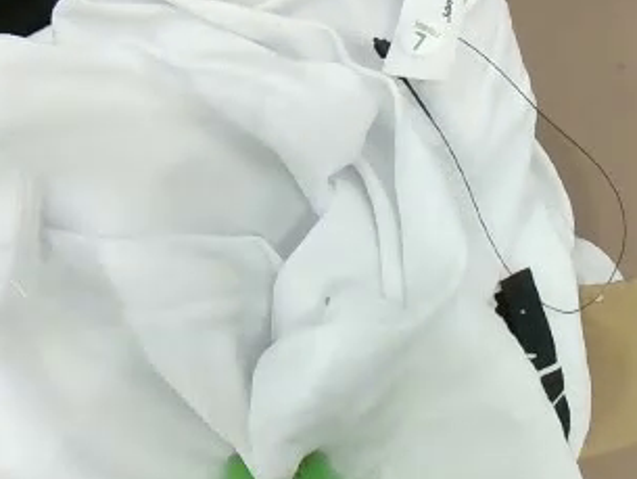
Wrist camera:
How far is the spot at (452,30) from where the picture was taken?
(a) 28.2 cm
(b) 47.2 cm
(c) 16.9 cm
(c)
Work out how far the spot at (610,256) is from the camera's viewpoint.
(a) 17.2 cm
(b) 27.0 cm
(b)
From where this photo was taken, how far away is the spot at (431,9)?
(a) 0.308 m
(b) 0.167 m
(b)
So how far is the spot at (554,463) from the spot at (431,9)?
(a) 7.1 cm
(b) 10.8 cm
(b)
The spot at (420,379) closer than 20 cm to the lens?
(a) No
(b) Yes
(b)
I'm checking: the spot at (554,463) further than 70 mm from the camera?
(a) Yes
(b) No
(a)
